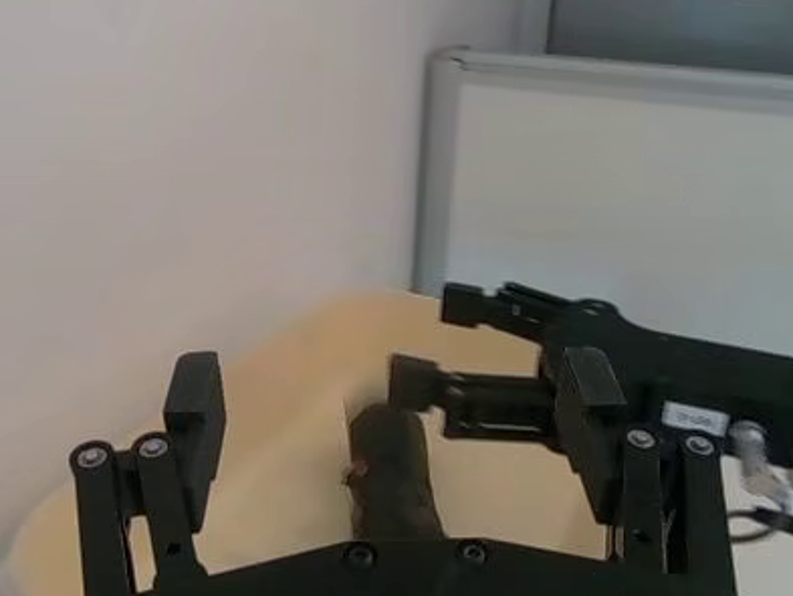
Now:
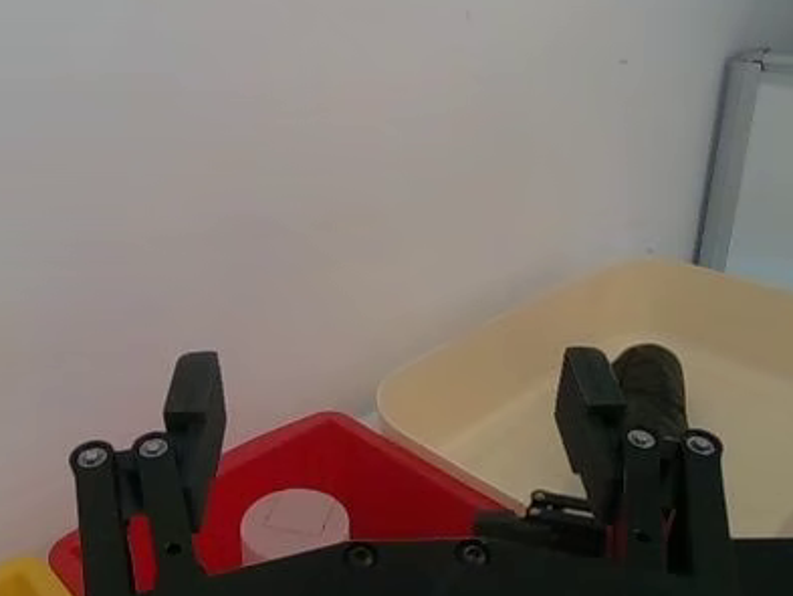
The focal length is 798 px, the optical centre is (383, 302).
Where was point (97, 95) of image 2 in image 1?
out of view
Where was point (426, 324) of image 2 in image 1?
[101, 404]
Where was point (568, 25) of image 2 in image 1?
[245, 21]
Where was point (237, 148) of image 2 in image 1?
out of view
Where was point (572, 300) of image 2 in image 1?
[283, 344]
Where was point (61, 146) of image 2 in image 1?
out of view
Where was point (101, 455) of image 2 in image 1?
on the gripper
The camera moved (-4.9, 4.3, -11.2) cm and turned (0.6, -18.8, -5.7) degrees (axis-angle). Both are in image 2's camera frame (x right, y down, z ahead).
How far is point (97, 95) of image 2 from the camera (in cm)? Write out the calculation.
In image 1: out of view, so can't triangulate
Depth by eye ≈ 40.2 cm
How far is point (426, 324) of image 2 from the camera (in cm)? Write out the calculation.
In image 1: (101, 404)
Lens distortion: small
Corrected for the turn = (101, 404) rotated by (-0.6, 18.8, 5.7) degrees = (365, 392)
Disparity in y = 392 - 324 = 68 px
Pixels from centre = 392 - 302 = 90 px
Depth = (focal length × move down - pixels from centre × move ahead) / disparity = (798 × 4.3 - 90 × (-11.2)) / 68 = (3431.4 - (-1008)) / 68 = 4439.4 / 68 = 65.3 cm
